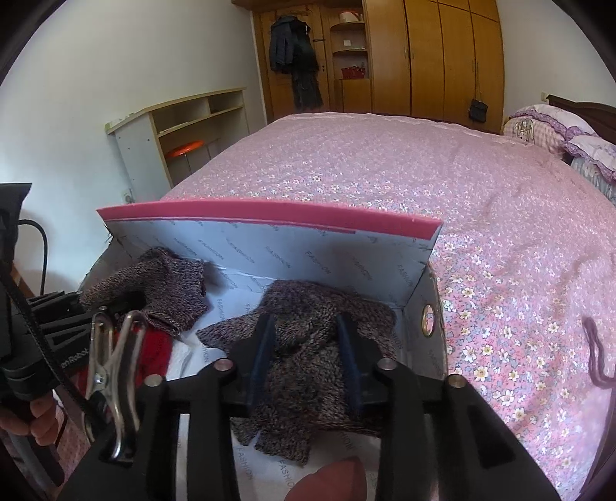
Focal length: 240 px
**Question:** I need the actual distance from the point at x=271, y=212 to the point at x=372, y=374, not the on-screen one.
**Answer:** 90 millimeters

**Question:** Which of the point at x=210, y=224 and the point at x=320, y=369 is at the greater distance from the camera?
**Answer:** the point at x=210, y=224

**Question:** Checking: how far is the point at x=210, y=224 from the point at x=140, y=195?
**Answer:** 1477 millimeters

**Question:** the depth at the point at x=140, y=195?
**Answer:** 1174 millimeters

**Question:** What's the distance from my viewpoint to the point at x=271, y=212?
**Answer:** 121 millimeters

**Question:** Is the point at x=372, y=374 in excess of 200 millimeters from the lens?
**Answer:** no

